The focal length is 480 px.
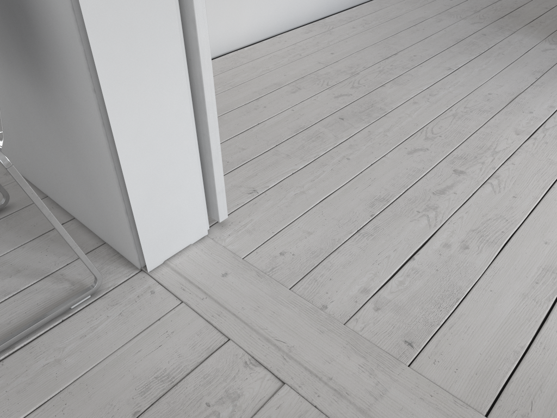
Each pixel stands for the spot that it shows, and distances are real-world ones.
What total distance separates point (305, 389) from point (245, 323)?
223 millimetres

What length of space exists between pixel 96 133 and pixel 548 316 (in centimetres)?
114

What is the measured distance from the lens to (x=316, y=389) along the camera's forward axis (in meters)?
1.01

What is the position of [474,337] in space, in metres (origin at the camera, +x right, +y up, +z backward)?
(0.45, -0.30, -1.11)

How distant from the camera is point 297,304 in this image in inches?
47.0

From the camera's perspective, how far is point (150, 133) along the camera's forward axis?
111 centimetres

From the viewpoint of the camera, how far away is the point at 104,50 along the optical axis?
0.95 metres

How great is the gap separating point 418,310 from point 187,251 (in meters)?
0.63

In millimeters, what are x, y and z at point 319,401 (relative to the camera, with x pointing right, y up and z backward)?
(84, -397, -984)

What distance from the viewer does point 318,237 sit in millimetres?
1398

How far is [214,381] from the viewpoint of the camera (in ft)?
3.37

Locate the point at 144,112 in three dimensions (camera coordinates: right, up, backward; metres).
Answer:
(-0.30, 0.21, -1.08)

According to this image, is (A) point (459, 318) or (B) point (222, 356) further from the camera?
(A) point (459, 318)

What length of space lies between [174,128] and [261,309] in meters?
0.49

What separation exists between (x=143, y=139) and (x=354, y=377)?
70 cm

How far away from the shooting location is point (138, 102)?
1056 millimetres

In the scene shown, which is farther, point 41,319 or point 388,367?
point 41,319

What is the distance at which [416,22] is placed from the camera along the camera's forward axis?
301 cm

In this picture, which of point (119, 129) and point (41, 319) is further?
point (41, 319)

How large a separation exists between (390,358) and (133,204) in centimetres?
69

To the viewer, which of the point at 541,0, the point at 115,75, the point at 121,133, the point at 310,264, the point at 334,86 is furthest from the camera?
the point at 541,0

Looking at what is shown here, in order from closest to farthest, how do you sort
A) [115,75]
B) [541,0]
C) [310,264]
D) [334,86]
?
[115,75]
[310,264]
[334,86]
[541,0]

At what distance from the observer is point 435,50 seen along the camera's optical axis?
2602 millimetres
